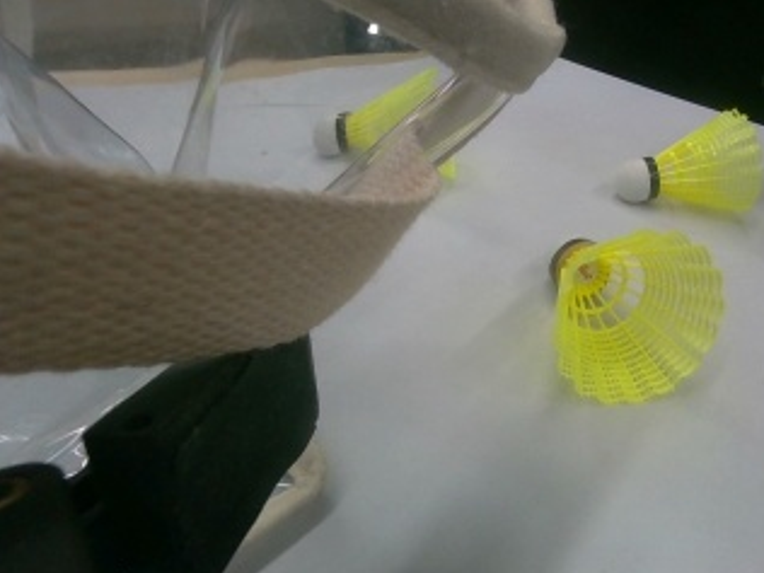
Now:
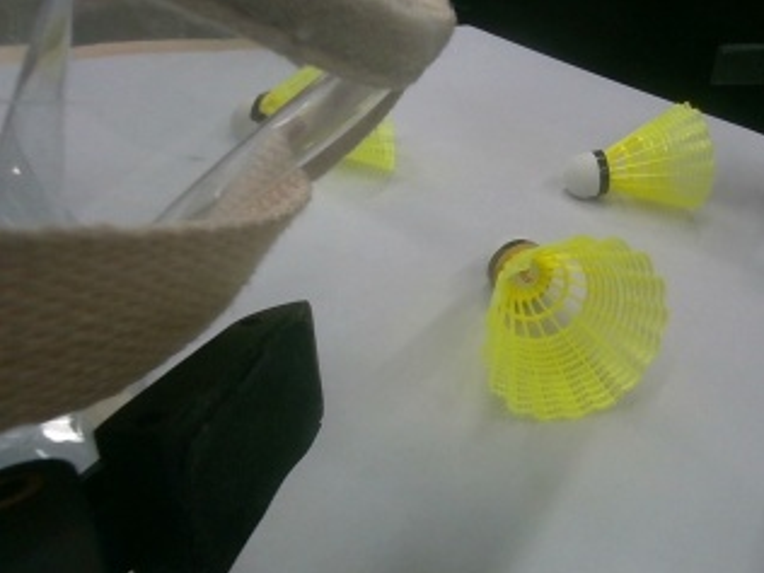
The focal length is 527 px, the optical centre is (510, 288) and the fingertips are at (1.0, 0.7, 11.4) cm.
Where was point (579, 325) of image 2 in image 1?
[637, 317]
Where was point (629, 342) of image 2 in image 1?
[687, 331]
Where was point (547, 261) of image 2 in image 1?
[607, 257]
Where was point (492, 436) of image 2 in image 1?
[560, 416]
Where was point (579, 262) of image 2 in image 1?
[637, 258]
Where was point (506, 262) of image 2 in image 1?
[568, 258]
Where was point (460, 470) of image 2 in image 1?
[532, 445]
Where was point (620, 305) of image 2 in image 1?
[677, 297]
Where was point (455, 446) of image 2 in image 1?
[526, 424]
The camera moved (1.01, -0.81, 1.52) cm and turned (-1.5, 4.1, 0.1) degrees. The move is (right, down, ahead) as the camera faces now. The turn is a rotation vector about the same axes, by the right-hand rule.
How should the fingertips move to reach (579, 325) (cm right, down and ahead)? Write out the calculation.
Match in image 1: (637, 317)
Lens distortion: small
Without the rotation = (637, 317) rotated by (1.5, -4.1, -0.1) degrees = (598, 303)
Disparity in y = 303 − 325 = -22 px
Pixels from centre = 303 − 288 = 15 px
Depth = (focal length × move down − pixels from centre × move ahead) / disparity = (527 × (-0.81) − 15 × 1.52) / (-22) = (-426.87 − 22.8) / (-22) = -449.67 / (-22) = 20.4 cm
Right of the camera = (x − centre x) × depth / focal length = (579 − 510) × 20.4 / 527 = 2.7 cm
Down from the camera = (y − centre y) × depth / focal length = (325 − 288) × 20.4 / 527 = 1.4 cm
From the fingertips = (right, down, depth) − fingertips = (2.7, 1.4, 20.4) − (1.0, 0.7, 11.4) = (1.7, 0.7, 9.0) cm
Between the fingers? no
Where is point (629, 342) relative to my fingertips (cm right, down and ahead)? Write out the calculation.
Match in image 1: (687, 331)
Lens distortion: small
Without the rotation = (687, 331) rotated by (1.5, -4.1, -0.1) degrees = (646, 316)
Disparity in y = 316 − 342 = -26 px
Pixels from centre = 316 − 288 = 28 px
Depth = (focal length × move down − pixels from centre × move ahead) / disparity = (527 × (-0.81) − 28 × 1.52) / (-26) = (-426.87 − 42.56) / (-26) = -469.43 / (-26) = 18.1 cm
Right of the camera = (x − centre x) × depth / focal length = (629 − 510) × 18.1 / 527 = 4.1 cm
Down from the camera = (y − centre y) × depth / focal length = (342 − 288) × 18.1 / 527 = 1.9 cm
From the fingertips = (right, down, depth) − fingertips = (4.1, 1.9, 18.1) − (1.0, 0.7, 11.4) = (3.1, 1.2, 6.7) cm
Between the fingers? no
